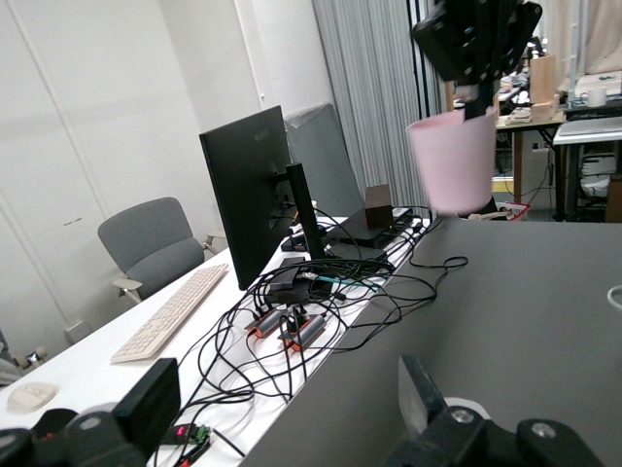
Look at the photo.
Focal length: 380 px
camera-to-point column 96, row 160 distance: 2.07 m
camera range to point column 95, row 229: 2.08 m
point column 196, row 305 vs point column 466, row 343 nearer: point column 466, row 343
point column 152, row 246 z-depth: 1.92 m
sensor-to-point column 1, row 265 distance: 1.76 m
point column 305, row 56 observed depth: 2.34 m
